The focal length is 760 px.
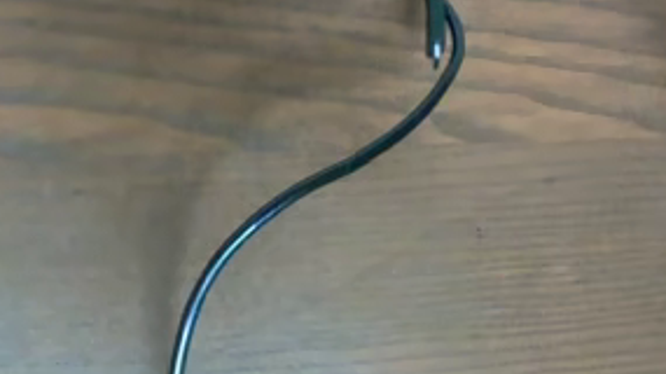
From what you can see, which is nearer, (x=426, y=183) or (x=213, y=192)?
(x=213, y=192)

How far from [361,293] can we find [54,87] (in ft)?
0.443

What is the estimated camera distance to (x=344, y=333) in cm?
28.4

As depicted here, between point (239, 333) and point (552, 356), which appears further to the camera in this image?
point (552, 356)

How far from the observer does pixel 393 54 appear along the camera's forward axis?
303 millimetres

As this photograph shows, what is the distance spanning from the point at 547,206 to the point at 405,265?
0.066 m

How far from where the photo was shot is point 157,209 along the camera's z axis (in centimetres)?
27.4

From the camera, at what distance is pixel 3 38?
269 millimetres

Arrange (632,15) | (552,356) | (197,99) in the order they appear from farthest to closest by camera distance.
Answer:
1. (632,15)
2. (552,356)
3. (197,99)

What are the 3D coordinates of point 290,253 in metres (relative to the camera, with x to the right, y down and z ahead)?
(-0.016, 0.025, 0.283)

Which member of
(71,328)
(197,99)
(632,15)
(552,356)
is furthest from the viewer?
(632,15)

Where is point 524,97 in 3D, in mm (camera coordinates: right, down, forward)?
(79, -37, 315)

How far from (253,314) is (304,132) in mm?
71

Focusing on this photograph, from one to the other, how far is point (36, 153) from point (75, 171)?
0.015m

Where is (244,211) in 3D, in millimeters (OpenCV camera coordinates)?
(-33, 9, 281)

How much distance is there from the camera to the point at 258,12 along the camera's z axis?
292 mm

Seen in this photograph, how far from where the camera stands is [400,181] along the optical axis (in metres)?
0.297

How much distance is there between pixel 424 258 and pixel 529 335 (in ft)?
0.173

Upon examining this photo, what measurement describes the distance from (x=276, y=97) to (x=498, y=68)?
9.4 cm

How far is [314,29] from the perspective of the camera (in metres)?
0.297

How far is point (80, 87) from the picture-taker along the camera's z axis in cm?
27.3

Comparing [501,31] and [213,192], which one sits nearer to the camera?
[213,192]

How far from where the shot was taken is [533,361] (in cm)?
30.1
